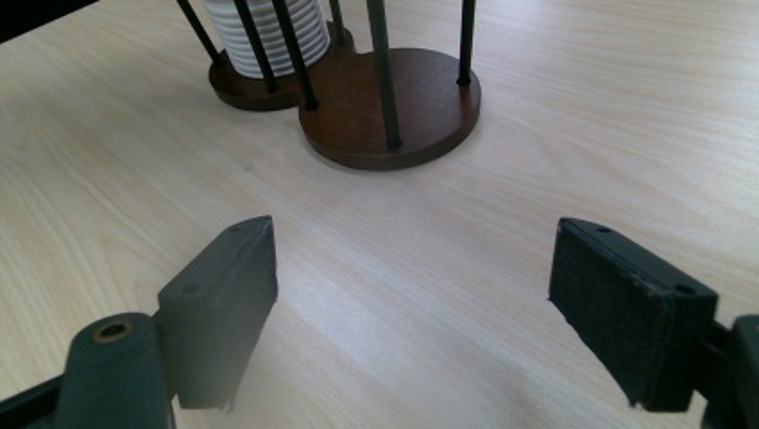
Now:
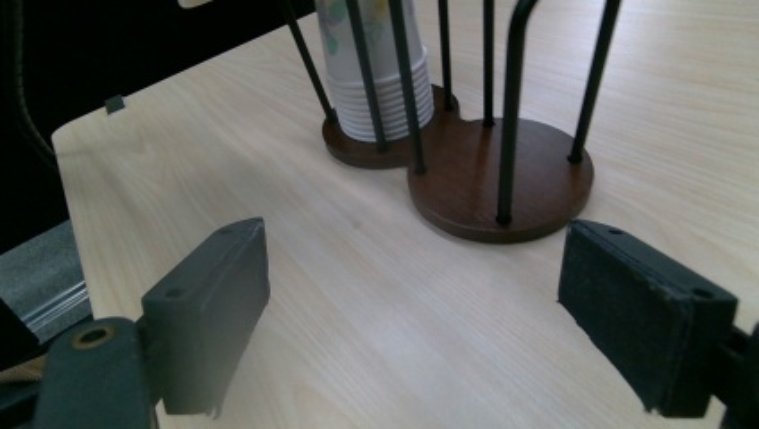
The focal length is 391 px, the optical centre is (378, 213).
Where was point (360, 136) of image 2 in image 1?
[248, 77]
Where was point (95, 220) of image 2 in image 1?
out of view
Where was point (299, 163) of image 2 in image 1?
[186, 112]
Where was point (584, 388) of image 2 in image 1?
[470, 292]
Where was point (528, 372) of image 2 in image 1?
[419, 285]
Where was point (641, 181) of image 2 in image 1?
[526, 99]
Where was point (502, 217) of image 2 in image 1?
[391, 141]
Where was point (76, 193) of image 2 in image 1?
out of view
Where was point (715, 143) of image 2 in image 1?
[590, 60]
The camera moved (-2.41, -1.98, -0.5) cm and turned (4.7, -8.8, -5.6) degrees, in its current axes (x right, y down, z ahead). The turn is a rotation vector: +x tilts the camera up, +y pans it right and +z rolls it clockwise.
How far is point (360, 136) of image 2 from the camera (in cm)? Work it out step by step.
Same point in image 1: (248, 77)
Lens distortion: small
Corrected for the turn = (248, 77) rotated by (-4.7, 8.8, 5.6) degrees = (326, 108)
Disparity in x = 326 − 360 = -34 px
Pixels from centre = 326 − 378 = -52 px
Depth = (focal length × move right − pixels from centre × move ahead) / disparity = (391 × (-2.41) − (-52) × (-0.5)) / (-34) = (-942.31 − 26) / (-34) = -968.31 / (-34) = 28.5 cm
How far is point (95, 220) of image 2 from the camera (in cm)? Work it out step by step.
Same point in image 1: out of view, so can't triangulate
Depth by eye ≈ 29.7 cm
